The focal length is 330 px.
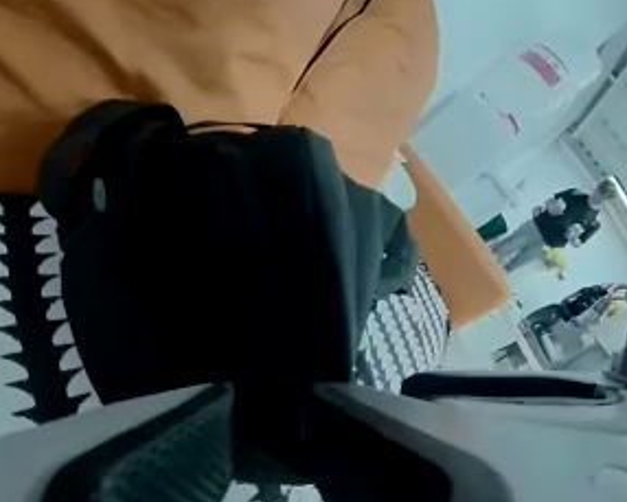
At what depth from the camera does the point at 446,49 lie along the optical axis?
86.9 centimetres

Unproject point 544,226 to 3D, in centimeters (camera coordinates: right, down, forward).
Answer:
(203.7, -18.3, 263.6)

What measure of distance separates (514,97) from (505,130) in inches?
5.61

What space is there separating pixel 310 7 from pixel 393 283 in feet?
1.17

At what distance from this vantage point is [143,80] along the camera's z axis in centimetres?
21.7

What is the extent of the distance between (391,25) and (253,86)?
0.35m

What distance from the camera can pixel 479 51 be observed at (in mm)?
978

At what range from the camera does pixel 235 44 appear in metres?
0.26

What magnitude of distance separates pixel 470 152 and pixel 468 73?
295 mm

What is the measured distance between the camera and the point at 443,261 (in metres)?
0.84

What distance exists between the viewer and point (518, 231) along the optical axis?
280.6cm

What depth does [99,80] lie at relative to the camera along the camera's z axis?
190 millimetres

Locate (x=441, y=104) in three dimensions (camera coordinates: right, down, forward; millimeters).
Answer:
(509, -563, 1186)

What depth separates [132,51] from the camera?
0.645 ft

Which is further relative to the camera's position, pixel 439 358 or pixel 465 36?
pixel 465 36

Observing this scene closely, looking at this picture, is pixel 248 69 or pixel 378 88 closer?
pixel 248 69

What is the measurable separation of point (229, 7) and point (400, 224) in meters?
0.35

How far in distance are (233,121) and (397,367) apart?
1.385ft

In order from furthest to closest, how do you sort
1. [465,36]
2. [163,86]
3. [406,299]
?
[465,36]
[406,299]
[163,86]

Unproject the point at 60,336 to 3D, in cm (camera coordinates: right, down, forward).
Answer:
(-16.0, 5.8, 17.4)

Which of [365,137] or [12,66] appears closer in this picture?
[12,66]

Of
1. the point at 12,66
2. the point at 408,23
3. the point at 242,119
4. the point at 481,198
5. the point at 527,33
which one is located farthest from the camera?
the point at 481,198

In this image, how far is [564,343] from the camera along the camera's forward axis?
2.29 m
